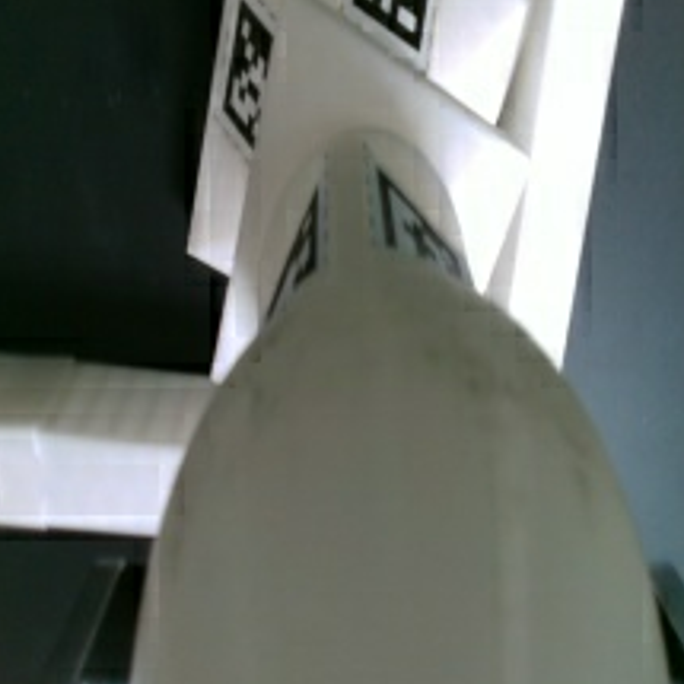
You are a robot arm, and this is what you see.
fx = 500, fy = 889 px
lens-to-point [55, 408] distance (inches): 7
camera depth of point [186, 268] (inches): 7
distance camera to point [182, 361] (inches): 7
